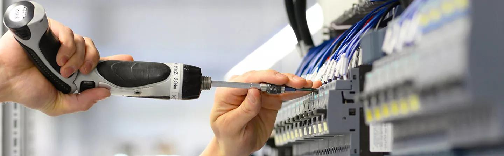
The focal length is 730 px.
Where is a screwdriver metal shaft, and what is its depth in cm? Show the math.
Location: (259, 87)
Edge pixels: (211, 82), (315, 90)
Span in the image = sqrt((315 - 211)**2 + (90 - 82)**2) = 104 px
Real span ~ 12.3 cm
Depth = focal length * real span / span in the image = 730 * 12.3 / 104 = 86.3 cm
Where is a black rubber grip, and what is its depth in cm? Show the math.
Location: (133, 73)
Edge pixels: (98, 71), (170, 73)
Span in the image = sqrt((170 - 98)**2 + (73 - 71)**2) = 72 px
Real span ~ 8.4 cm
Depth = focal length * real span / span in the image = 730 * 8.4 / 72 = 85.2 cm
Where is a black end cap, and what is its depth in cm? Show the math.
Location: (191, 82)
Edge pixels: (190, 99), (192, 65)
Span in the image = sqrt((192 - 190)**2 + (99 - 65)**2) = 34 px
Real span ~ 3.9 cm
Depth = focal length * real span / span in the image = 730 * 3.9 / 34 = 83.7 cm
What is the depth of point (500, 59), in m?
0.542
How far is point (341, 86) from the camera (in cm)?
80.3
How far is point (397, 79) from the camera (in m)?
0.613
